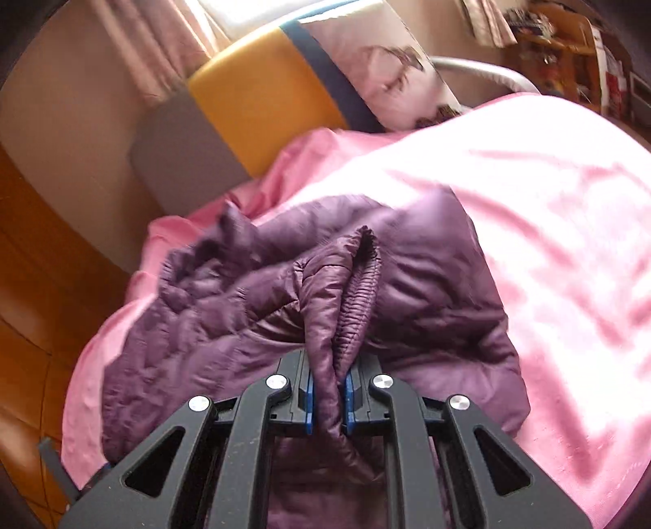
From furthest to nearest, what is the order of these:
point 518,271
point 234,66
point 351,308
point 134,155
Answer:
point 134,155 → point 234,66 → point 518,271 → point 351,308

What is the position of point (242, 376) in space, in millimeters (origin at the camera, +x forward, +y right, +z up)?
(146, -54, -67)

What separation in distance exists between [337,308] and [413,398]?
0.165 ft

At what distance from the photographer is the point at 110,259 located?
123.4cm

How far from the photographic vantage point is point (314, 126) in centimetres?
73.9

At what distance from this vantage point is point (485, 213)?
0.549 feet

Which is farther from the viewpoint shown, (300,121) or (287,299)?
(300,121)

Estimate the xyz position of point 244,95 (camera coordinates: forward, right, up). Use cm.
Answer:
(64.5, -27.0, 58.5)

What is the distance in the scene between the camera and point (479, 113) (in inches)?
9.46

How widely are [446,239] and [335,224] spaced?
0.092 metres

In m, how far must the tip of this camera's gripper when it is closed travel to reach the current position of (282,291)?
0.055

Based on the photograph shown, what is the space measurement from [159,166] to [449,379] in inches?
40.94

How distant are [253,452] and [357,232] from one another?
111 mm

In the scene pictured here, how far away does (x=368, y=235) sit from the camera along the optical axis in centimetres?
13.0

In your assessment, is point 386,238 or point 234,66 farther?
point 234,66

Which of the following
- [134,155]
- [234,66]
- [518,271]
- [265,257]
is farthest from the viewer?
[134,155]

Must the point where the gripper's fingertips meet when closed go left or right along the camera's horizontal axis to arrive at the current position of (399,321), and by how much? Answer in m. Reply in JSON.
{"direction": "right", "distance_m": 0.035}

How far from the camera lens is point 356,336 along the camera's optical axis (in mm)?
99

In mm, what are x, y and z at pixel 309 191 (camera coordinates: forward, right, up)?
(303, -20, 101)

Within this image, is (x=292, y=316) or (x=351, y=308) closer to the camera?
(x=351, y=308)

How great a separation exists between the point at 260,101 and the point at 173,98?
13.45 inches

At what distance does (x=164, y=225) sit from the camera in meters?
0.772

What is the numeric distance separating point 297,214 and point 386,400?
174mm

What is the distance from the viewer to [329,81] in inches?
25.41

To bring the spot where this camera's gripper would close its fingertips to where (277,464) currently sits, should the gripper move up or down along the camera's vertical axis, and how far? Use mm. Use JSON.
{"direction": "down", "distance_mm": 61}

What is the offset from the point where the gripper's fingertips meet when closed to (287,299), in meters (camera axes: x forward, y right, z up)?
(0.033, -0.027, 0.019)

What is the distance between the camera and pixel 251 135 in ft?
2.401
